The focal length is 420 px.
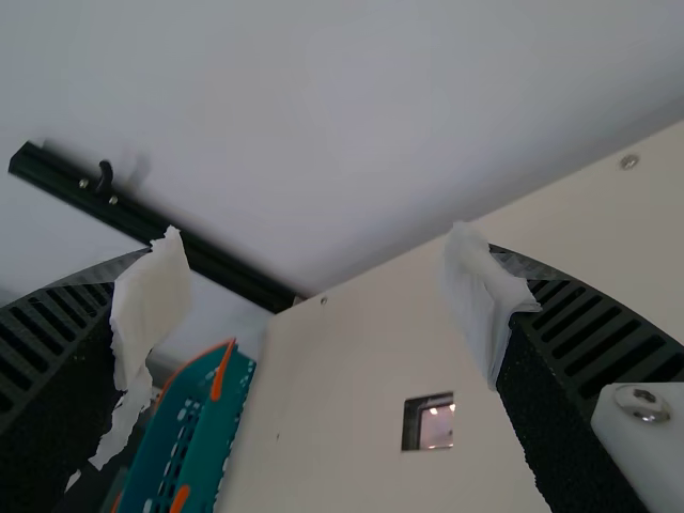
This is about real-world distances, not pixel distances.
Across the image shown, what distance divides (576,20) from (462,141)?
5.91 inches

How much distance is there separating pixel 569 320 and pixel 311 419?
0.507 m

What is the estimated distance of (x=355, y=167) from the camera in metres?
0.526

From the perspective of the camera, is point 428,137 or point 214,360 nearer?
point 428,137

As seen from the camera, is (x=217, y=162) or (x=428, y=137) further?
(x=217, y=162)

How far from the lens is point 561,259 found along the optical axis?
0.373 m

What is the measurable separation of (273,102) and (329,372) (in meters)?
0.345

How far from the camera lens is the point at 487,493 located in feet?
1.062

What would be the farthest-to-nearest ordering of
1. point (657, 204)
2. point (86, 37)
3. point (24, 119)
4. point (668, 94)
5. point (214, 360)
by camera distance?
point (214, 360) → point (24, 119) → point (86, 37) → point (668, 94) → point (657, 204)

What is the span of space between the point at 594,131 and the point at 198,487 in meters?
0.672

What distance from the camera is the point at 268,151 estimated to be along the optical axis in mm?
532

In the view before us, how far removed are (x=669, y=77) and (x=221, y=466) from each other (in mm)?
725

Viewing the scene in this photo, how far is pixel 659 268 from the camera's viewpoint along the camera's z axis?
1.001ft

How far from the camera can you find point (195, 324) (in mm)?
1004

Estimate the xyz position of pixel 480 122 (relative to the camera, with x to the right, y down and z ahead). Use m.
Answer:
(0.146, -0.142, 0.444)

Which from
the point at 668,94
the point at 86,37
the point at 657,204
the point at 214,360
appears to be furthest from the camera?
the point at 214,360

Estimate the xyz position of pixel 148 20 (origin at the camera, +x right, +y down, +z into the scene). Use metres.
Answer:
(-0.198, -0.239, 0.422)

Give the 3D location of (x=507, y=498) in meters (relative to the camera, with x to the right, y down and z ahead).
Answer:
(0.123, 0.181, 0.310)

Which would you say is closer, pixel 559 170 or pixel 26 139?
pixel 559 170

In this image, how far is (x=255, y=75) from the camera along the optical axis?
0.450m

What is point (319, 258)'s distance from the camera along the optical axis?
2.279ft

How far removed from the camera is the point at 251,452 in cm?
60.6

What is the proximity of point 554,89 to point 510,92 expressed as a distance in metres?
0.040
